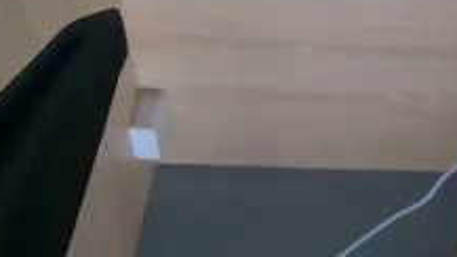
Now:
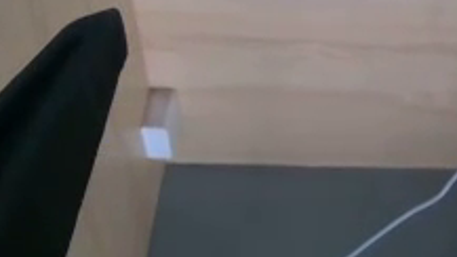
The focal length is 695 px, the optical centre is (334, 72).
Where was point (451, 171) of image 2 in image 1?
[439, 173]
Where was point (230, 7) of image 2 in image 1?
[216, 8]
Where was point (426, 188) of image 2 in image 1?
[414, 190]
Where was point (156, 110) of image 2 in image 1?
[145, 111]
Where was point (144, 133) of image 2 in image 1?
[131, 134]
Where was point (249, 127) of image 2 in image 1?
[238, 128]
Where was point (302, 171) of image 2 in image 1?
[291, 173]
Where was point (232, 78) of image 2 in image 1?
[220, 79]
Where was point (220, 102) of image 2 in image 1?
[207, 102]
